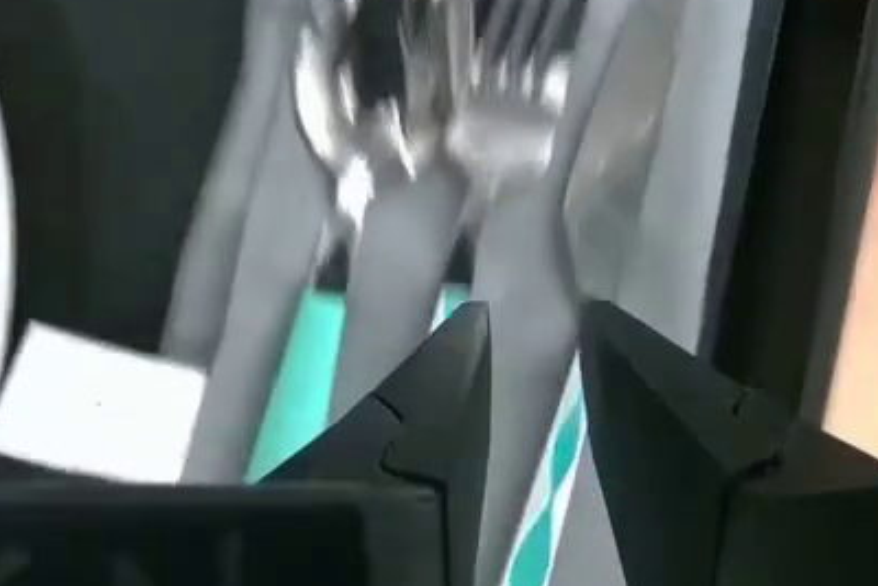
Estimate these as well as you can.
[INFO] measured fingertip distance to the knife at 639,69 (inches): 3.5
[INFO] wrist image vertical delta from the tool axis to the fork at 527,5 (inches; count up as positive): 1.7
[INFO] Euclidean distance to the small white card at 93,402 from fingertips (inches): 4.2
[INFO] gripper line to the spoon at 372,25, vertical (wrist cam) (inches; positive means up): 1.6
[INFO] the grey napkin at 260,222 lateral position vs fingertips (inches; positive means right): -2.4
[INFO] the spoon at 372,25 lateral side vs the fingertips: left
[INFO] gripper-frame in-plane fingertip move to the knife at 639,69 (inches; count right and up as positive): 1.1, 1.2
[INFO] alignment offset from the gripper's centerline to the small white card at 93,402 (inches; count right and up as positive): -3.8, -1.4
